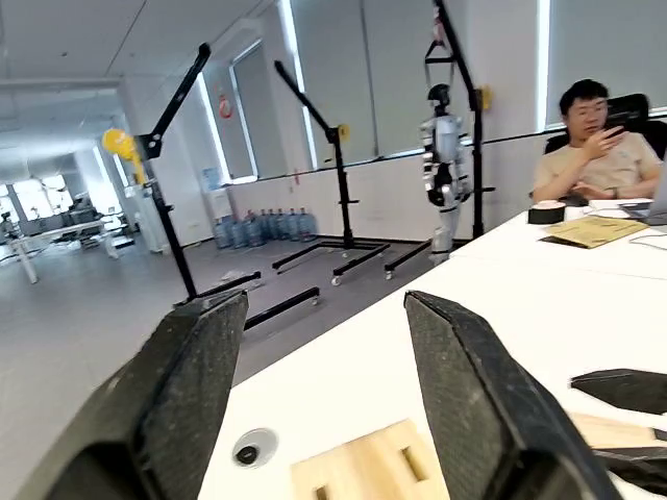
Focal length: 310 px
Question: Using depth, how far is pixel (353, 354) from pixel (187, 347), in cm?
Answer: roughly 41 centimeters

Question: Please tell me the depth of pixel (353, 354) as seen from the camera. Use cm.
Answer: roughly 45 centimeters

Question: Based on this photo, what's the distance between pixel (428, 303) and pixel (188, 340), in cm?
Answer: roughly 6 centimeters

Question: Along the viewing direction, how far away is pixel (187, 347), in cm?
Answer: roughly 6 centimeters

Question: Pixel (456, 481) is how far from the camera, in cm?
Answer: roughly 7 centimeters

